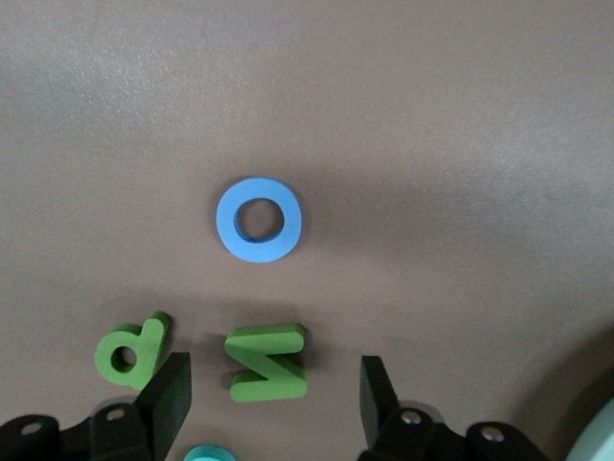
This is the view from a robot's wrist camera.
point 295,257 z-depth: 7 inches.
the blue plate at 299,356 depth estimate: Not in the image.
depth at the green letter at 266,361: 7 inches.
